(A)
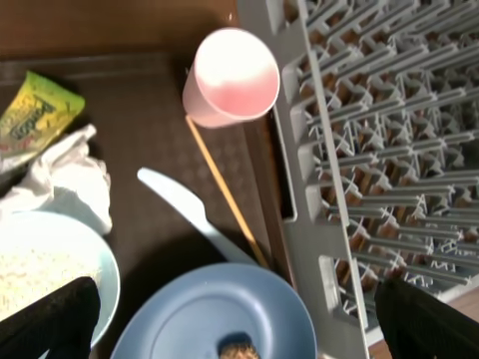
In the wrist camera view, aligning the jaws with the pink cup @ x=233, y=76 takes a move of 6 millimeters to the left and 26 millimeters up.
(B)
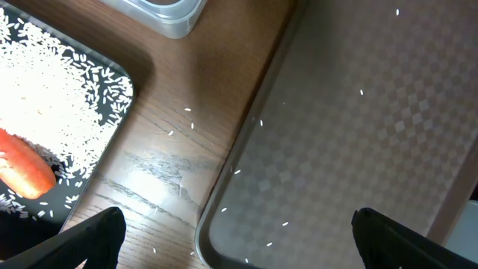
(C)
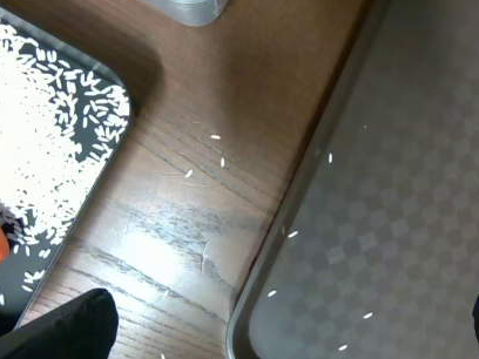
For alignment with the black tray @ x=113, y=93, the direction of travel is left.
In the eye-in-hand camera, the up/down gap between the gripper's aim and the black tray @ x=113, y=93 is 17 millimeters up.
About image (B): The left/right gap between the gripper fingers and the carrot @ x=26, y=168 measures 183 millimeters to the left.
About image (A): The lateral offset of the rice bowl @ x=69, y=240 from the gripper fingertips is 138 millimeters to the left.
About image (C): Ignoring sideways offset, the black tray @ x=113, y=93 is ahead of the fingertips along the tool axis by 152 millimeters.
